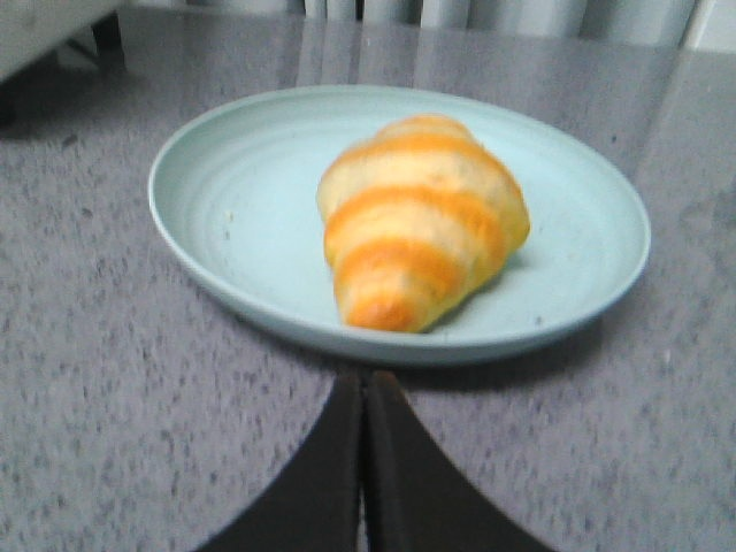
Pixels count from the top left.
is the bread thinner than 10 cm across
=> yes
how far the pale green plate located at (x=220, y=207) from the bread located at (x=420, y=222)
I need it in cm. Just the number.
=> 10.5
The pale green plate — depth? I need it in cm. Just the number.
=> 25.3
